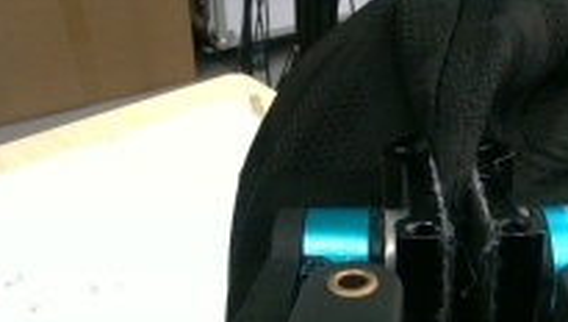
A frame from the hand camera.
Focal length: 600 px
Prompt: Figure out the depth difference between point 151,18 and the closer point 317,312
Response: 1.873 m

Prompt: Point 211,90 or point 48,212, which one's closer?
Response: point 48,212

Prompt: How far away from the viewer does point 322,101 sit?
Response: 0.106 m

Prompt: How far away from the viewer does point 278,15 sit?
Response: 1.951 m

Prompt: Please tell me the depth of point 109,12 as seen from the camera.
Response: 1.872 m

Prompt: What's the length of the vector from point 211,90 to point 48,212?
Response: 0.267 m

